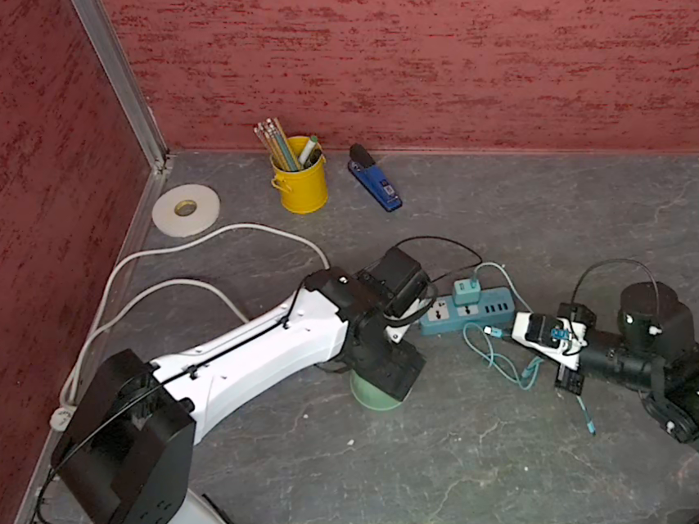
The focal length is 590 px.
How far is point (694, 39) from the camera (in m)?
1.054
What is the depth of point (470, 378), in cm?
93.2
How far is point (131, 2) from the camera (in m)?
1.000
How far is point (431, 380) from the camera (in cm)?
92.9
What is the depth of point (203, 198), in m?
1.153
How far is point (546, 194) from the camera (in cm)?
117.6
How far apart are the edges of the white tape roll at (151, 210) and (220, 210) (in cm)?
13.2
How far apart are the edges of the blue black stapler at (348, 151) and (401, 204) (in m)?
0.158
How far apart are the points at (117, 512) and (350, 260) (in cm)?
64.6
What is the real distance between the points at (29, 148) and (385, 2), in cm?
58.4
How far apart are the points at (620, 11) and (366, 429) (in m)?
0.793
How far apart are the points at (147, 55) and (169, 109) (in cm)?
12.5
